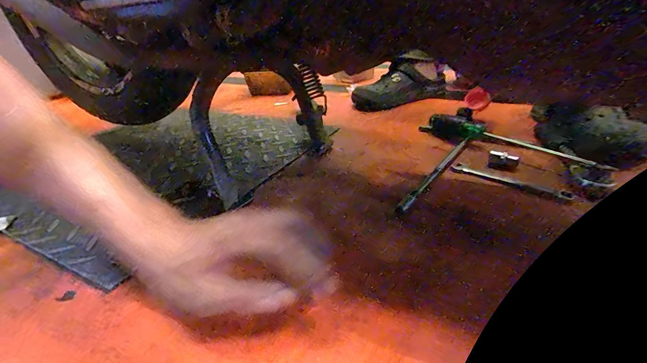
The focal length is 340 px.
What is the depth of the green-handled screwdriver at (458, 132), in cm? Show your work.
Edge pixels: (430, 130), (613, 167)
True size across the view ≈ 30.2 cm
Size in pixels = sqrt((613 - 430)^2 + (167 - 130)^2) = 187 px
Depth = focal length * true size / size in pixels = 340 * 30.2 / 187 = 54.9 cm
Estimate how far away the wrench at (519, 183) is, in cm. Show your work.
Edge pixels: (451, 167), (574, 199)
True size across the view ≈ 17.6 cm
Size in pixels = sqrt((574 - 451)^2 + (199 - 167)^2) = 127 px
Depth = focal length * true size / size in pixels = 340 * 17.6 / 127 = 47.1 cm
